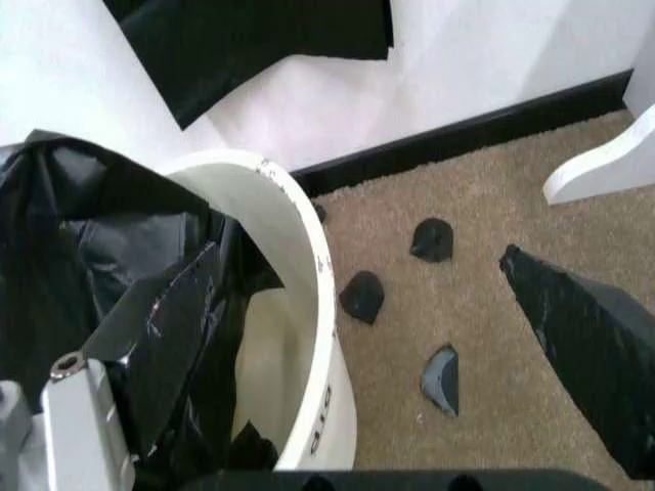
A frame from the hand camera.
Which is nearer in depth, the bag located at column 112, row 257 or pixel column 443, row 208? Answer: the bag located at column 112, row 257
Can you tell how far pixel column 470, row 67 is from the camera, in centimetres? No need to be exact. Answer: 47 cm
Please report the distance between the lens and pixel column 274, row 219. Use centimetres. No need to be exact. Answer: 29 cm
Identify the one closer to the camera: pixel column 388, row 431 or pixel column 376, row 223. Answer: pixel column 388, row 431
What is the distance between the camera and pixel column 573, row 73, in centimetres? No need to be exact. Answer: 48 cm
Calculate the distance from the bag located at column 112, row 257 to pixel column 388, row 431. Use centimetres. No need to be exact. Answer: 34 cm
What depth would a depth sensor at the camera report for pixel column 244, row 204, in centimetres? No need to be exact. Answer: 30 cm
